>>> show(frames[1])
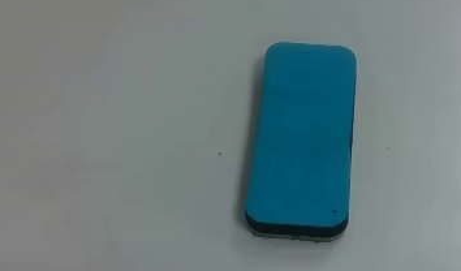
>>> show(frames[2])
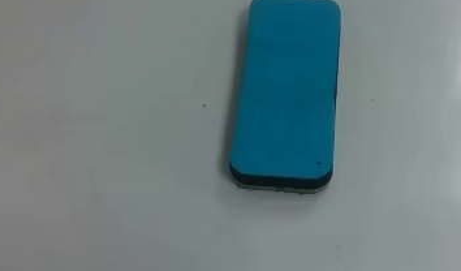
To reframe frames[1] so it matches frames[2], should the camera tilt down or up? down
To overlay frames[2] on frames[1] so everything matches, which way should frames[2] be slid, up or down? down
